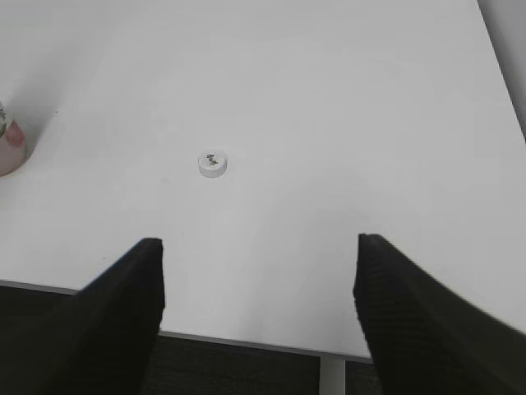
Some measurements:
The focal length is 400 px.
How much lateral travel brings the tool tip in line with the bottle at (10, 144)?
[A] left by 9.8 inches
[B] right by 9.8 inches
A

How far must I translate sideways so my jaws align with the cap at (212, 163)?
[A] left by 1.8 inches
[B] right by 1.8 inches
A

How far does the hand need to go straight ahead to be even with the cap at (212, 163)?
[A] 17.2 inches
[B] 5.7 inches
[C] 8.2 inches
[D] 11.9 inches
D

How far does the hand have to reach forward to get level with the bottle at (10, 144)?
[A] 11.7 inches
[B] 22.5 inches
A

